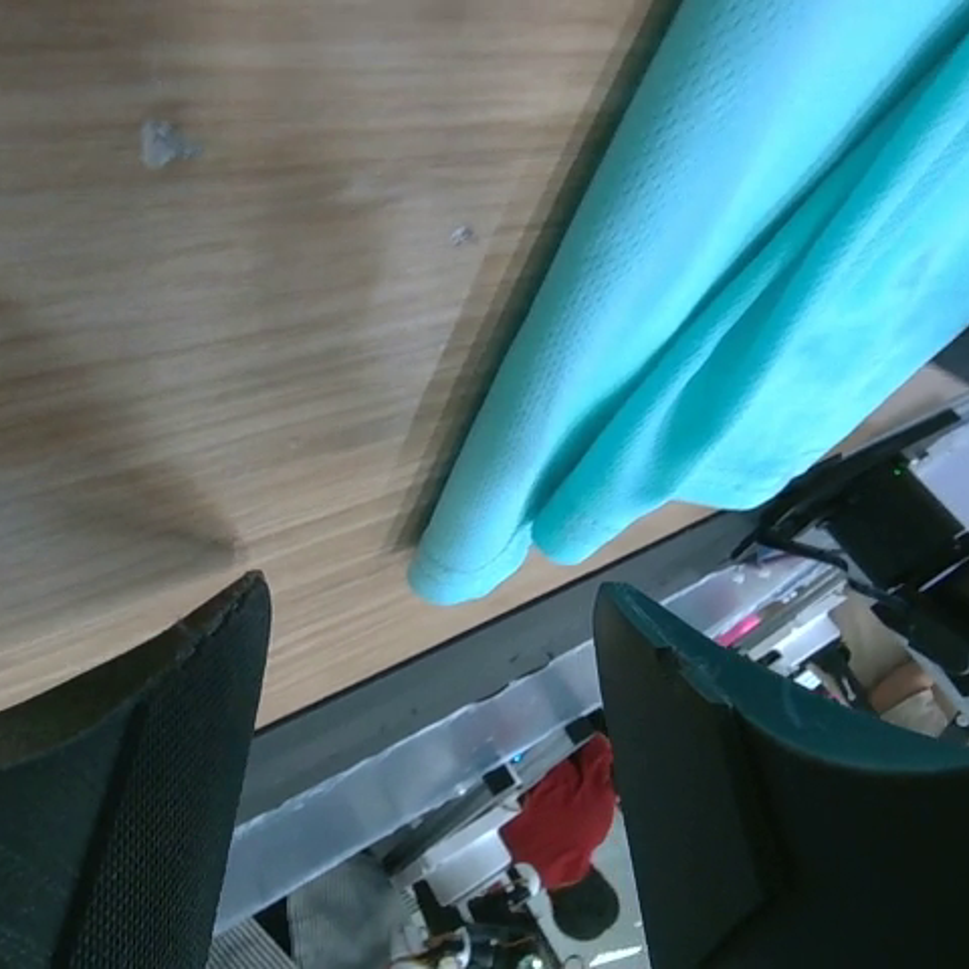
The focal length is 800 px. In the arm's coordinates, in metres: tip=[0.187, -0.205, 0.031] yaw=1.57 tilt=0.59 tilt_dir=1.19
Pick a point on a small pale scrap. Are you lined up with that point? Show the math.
Small pale scrap: pixel (166, 146)
Spot straight below the gripper: (372, 489)
Error right in the image: about -0.015 m
Error up in the image: about 0.090 m
Image right, in the arm's axes = (cos(yaw), sin(yaw)) = (cos(1.57), sin(1.57)) = (0.001, 1.000)
Image up, in the arm's axes = (-sin(yaw), cos(yaw)) = (-1.000, 0.001)
Move = error right * image right + error up * image up = -0.015 * (0.001, 1.000) + 0.090 * (-1.000, 0.001) = (-0.090, -0.015) m
New position = tip + move = (0.187, -0.205) + (-0.090, -0.015) = (0.097, -0.220) m
Length of the move = sqrt((-0.090)^2 + (-0.015)^2) = 0.091 m
Lined up (within 0.02 m)? 0.091 >= 0.02, so no
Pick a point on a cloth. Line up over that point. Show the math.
Cloth: pixel (830, 176)
Spot straight below the gripper: (372, 489)
Error right in the image: about 0.094 m
Error up in the image: about 0.042 m
Image right, in the arm's axes = (cos(yaw), sin(yaw)) = (cos(1.57), sin(1.57)) = (0.001, 1.000)
Image up, in the arm's axes = (-sin(yaw), cos(yaw)) = (-1.000, 0.001)
Move = error right * image right + error up * image up = 0.094 * (0.001, 1.000) + 0.042 * (-1.000, 0.001) = (-0.042, 0.094) m
New position = tip + move = (0.187, -0.205) + (-0.042, 0.094) = (0.145, -0.111) m
Length of the move = sqrt((-0.042)^2 + 0.094^2) = 0.103 m
Already lined up (within 0.02 m)? 0.103 >= 0.02, so no
